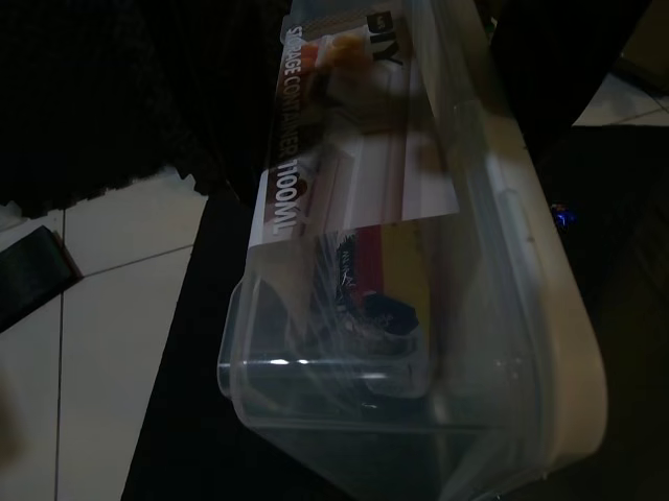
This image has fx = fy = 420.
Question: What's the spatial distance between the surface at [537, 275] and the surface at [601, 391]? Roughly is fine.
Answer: 2 cm

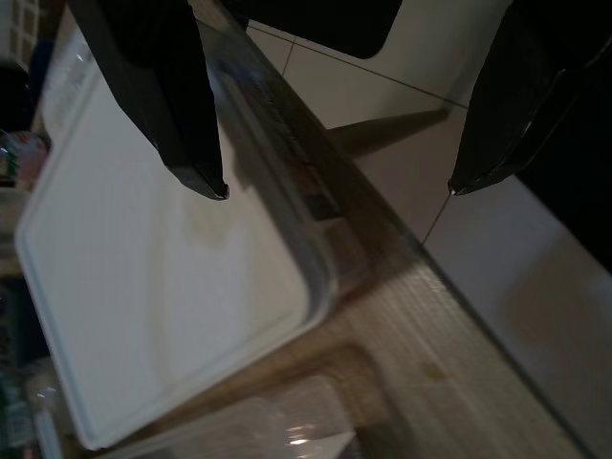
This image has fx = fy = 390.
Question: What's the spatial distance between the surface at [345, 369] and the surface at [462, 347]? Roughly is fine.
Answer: 6 cm

